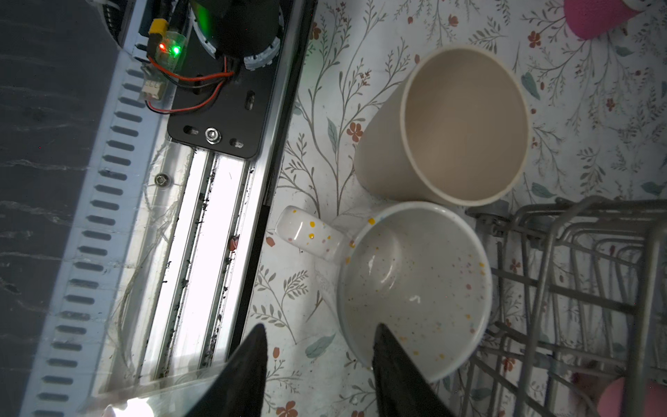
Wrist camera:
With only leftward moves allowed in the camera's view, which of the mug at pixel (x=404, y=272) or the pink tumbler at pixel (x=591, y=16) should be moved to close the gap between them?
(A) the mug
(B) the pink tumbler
(B) the pink tumbler
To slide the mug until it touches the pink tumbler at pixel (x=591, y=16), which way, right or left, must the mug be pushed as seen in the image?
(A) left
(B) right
(B) right
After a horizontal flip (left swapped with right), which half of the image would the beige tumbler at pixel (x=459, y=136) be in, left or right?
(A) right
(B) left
(B) left
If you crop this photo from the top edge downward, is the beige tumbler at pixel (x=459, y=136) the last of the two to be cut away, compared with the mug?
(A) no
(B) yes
(A) no
